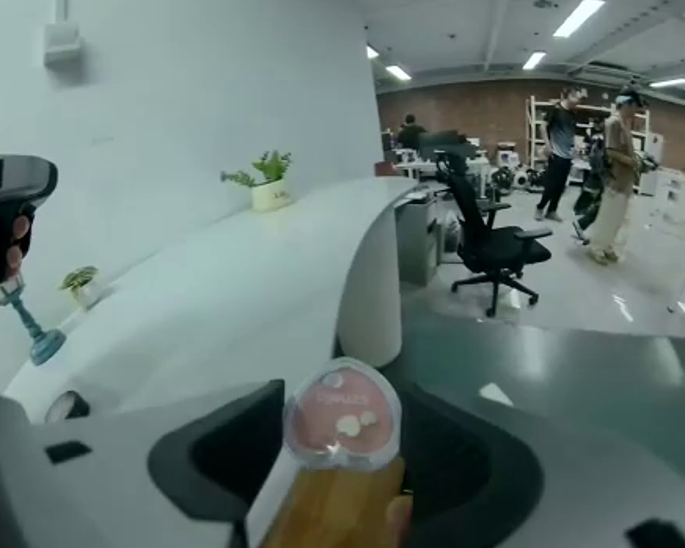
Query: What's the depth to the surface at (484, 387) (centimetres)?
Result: 86.1 cm
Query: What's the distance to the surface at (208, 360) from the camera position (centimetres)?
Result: 19.1 cm
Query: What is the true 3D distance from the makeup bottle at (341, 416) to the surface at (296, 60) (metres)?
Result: 1.318 m
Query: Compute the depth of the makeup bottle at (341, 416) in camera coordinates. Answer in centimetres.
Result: 9.3 cm
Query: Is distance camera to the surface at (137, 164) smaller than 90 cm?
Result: yes
